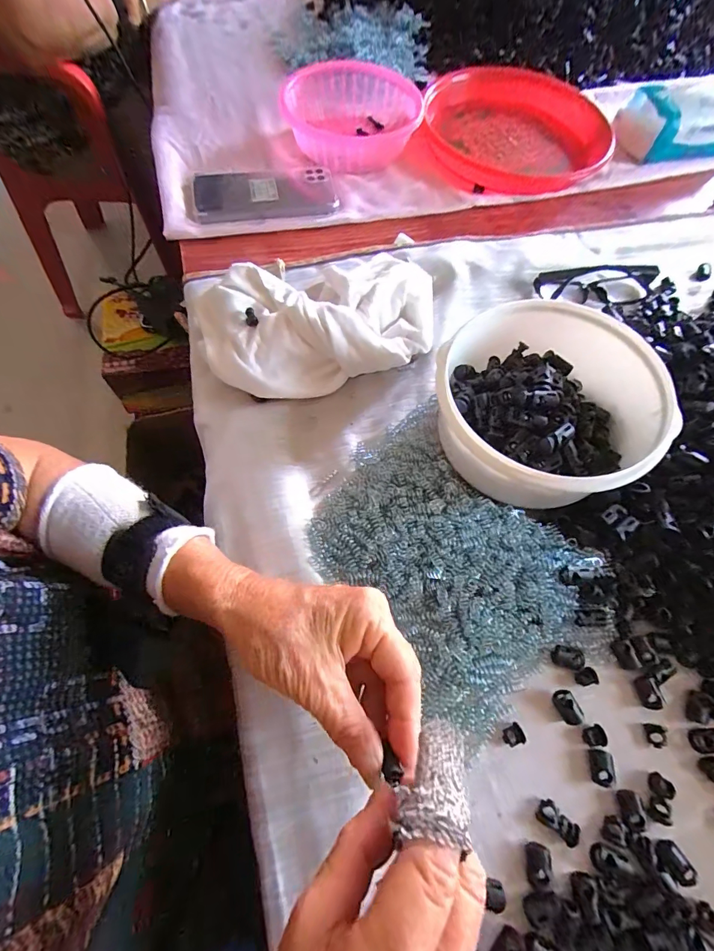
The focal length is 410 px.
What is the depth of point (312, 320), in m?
0.35
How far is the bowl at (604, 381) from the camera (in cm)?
33.0
